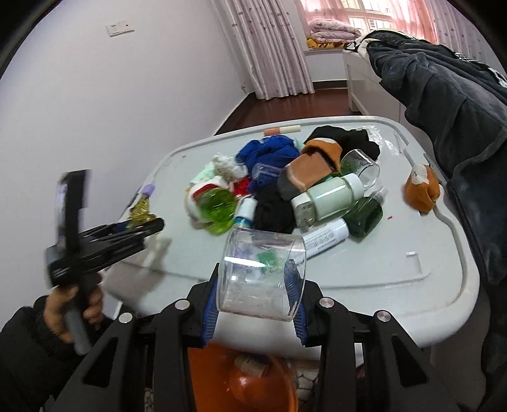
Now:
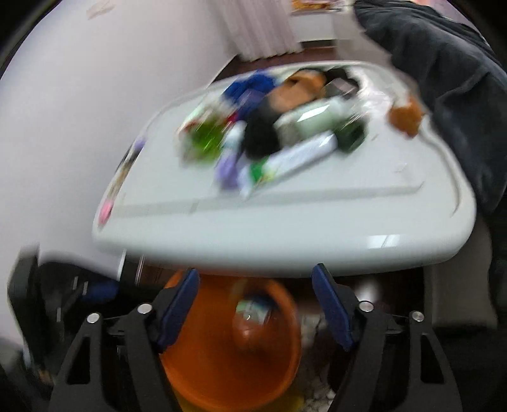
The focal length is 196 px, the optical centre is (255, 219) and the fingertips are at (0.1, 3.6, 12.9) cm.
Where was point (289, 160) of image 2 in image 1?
[303, 247]
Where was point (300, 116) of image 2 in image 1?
[318, 196]
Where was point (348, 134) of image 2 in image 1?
[365, 217]
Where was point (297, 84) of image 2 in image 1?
[315, 156]
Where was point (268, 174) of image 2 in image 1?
[281, 260]
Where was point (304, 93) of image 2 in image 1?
[321, 168]
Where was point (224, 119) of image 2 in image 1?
[236, 188]
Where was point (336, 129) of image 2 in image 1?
[353, 209]
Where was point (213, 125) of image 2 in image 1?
[224, 198]
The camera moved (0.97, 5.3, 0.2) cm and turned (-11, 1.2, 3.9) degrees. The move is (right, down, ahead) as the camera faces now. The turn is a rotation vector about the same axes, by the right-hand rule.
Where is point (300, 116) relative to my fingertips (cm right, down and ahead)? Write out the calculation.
Same point in image 1: (318, 196)
Lens distortion: too large to triangulate
Depth by eye: about 20.6 cm
Right of the camera: about 5.4 cm
Down from the camera: about -12.3 cm
Offset = (right, down, depth) - fingertips = (5.4, -12.3, 20.6) - (0.1, 3.6, 12.9) = (5.3, -15.9, 7.7) cm
Would closing now pinch that exact spot? no
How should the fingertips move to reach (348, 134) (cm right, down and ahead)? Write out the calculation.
Same point in image 1: (365, 217)
Lens distortion: too large to triangulate
Depth by eye: about 18.5 cm
Right of the camera: about 10.4 cm
Down from the camera: about -9.5 cm
Offset = (right, down, depth) - fingertips = (10.4, -9.5, 18.5) - (0.1, 3.6, 12.9) = (10.3, -13.1, 5.6) cm
Would closing now pinch that exact spot? no
